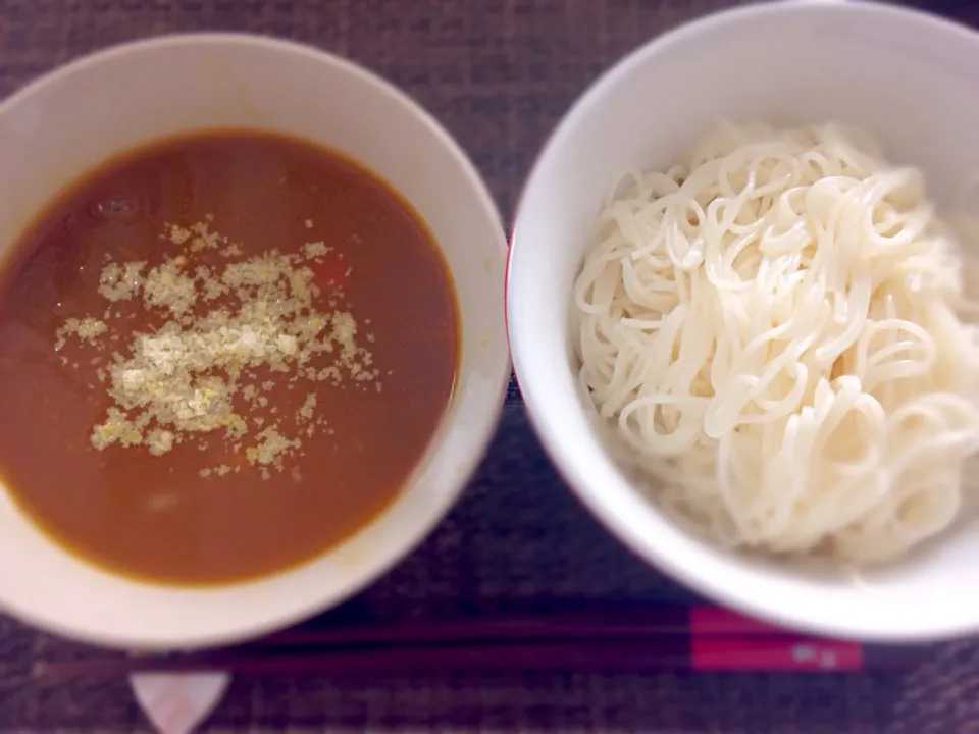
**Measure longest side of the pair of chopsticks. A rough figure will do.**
around 22 centimetres

